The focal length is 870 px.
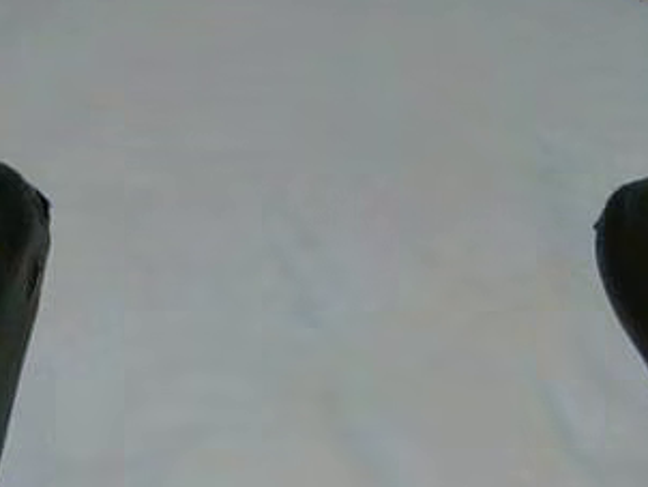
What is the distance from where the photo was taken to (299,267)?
1.508ft

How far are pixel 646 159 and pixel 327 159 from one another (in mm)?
196

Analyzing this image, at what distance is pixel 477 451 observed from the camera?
349 mm

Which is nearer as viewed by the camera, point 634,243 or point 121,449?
point 634,243

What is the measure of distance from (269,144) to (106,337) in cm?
21.5

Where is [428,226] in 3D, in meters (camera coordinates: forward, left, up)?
(0.492, -0.056, 0.010)

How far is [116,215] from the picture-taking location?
20.10 inches

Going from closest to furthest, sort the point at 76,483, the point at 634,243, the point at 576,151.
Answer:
the point at 634,243, the point at 76,483, the point at 576,151

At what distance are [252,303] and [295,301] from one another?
2.1 cm

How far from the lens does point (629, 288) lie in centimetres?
10.1

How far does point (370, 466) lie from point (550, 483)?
0.065 metres

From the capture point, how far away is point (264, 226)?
49.7 centimetres

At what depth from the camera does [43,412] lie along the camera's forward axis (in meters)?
0.371

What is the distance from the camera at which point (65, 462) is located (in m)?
0.349

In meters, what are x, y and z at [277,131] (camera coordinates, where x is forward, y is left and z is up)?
(0.603, 0.033, 0.077)

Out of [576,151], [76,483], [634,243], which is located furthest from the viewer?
[576,151]

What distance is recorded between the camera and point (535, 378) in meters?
0.383

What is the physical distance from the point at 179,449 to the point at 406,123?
32.2 cm

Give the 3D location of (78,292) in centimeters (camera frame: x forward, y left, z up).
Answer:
(44.5, 12.6, -2.5)

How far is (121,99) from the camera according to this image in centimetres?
66.1

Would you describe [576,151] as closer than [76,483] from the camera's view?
No

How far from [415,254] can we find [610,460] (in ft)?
0.513
